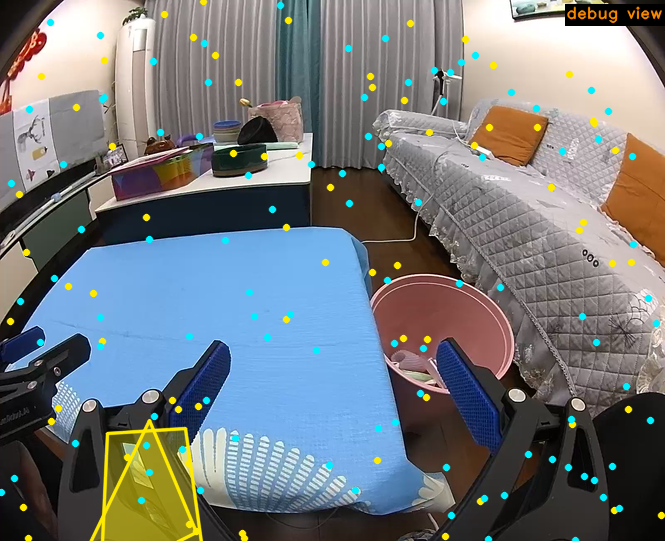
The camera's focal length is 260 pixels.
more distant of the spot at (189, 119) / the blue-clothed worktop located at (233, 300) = The spot at (189, 119)
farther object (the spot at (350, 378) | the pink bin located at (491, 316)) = The pink bin located at (491, 316)
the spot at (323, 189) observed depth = 1.737 meters
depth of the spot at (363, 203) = 1.518 meters
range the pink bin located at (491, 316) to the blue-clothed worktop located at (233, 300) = 0.429 meters
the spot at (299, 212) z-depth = 0.510 meters
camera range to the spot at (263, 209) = 0.497 meters
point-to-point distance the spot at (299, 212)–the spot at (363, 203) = 1.084 meters
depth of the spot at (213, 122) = 1.830 meters
